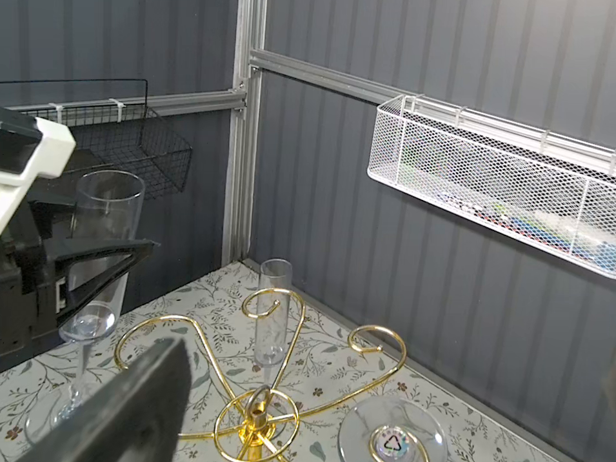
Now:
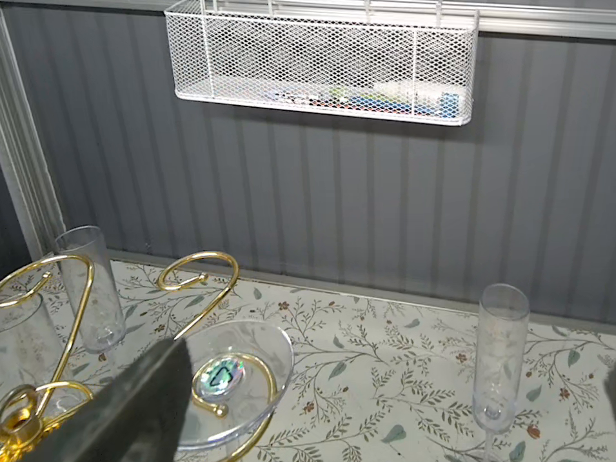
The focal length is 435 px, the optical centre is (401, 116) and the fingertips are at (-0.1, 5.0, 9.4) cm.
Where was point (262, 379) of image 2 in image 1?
[420, 461]
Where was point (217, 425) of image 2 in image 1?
out of view
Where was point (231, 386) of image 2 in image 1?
[398, 454]
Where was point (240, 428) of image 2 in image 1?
out of view
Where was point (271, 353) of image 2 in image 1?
[428, 442]
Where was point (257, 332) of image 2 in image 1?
[418, 416]
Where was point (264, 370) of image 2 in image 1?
[422, 454]
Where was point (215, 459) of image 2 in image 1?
out of view
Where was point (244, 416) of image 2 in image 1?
out of view
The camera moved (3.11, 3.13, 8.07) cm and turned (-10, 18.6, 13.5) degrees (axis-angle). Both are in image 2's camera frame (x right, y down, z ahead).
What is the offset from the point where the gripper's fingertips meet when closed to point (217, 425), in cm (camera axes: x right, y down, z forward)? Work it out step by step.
Same point in image 1: out of view, so can't triangulate
Depth by eye ≈ 20.1 cm
Right of the camera ≈ -8.5 cm
Down from the camera ≈ 13.4 cm
Offset = (right, down, depth) - fingertips = (-8.5, 13.4, 20.1) - (-0.1, 5.0, 9.4) = (-8.4, 8.4, 10.7) cm
Between the fingers? no
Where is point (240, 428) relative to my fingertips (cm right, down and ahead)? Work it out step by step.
Same point in image 1: out of view, so can't triangulate
Depth by eye ≈ 19.9 cm
Right of the camera ≈ -7.4 cm
Down from the camera ≈ 13.4 cm
Offset = (right, down, depth) - fingertips = (-7.4, 13.4, 19.9) - (-0.1, 5.0, 9.4) = (-7.3, 8.4, 10.5) cm
Between the fingers? no
